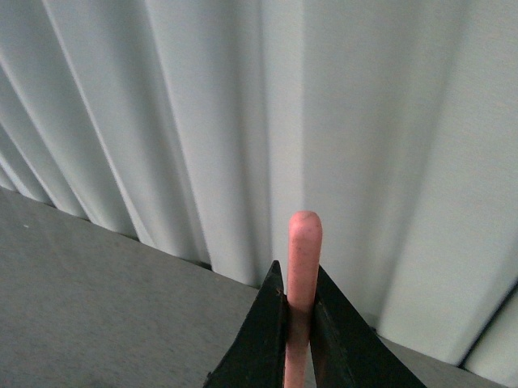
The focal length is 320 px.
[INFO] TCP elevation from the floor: 42.3 centimeters
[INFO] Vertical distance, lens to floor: 50.1 centimeters
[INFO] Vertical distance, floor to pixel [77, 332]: 0.0 centimeters
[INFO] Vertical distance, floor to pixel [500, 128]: 38.4 centimeters
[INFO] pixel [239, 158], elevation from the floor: 29.1 centimeters
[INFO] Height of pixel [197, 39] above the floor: 43.8 centimeters
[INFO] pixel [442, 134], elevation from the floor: 36.9 centimeters
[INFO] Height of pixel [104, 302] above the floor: 0.0 centimeters
